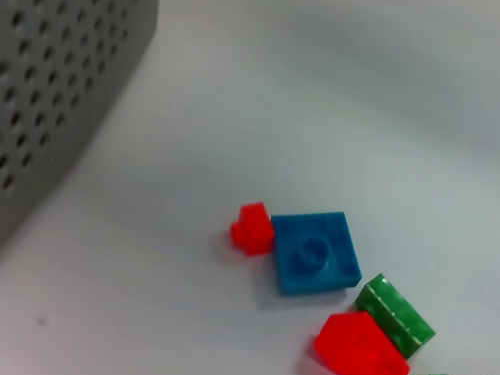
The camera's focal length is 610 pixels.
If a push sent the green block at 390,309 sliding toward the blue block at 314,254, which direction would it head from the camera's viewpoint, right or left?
left
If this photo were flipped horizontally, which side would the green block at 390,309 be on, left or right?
left
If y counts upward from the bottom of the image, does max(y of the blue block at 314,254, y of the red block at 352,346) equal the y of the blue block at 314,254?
yes
